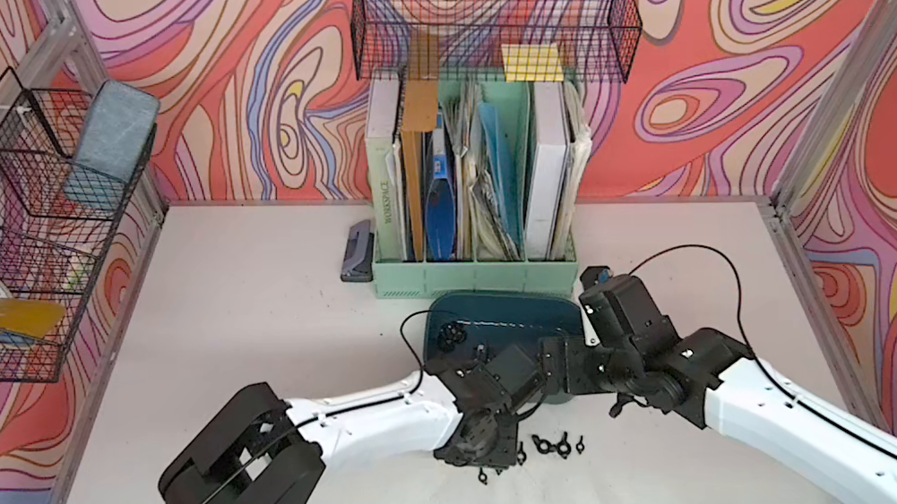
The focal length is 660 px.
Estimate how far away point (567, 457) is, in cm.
91.6
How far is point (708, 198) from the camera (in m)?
1.27
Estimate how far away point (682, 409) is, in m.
0.59
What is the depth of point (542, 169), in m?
0.97
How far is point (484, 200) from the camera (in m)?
0.96
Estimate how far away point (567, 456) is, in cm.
91.7
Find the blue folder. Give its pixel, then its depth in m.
(441, 213), 1.023 m
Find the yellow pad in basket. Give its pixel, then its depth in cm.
(22, 317), 68.2 cm
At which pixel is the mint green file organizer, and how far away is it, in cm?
(481, 205), 96.5 cm
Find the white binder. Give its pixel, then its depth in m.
(547, 138), 0.938 m
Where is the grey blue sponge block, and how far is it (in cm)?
(117, 130), 82.2 cm
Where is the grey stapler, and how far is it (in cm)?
(357, 265), 108.4 cm
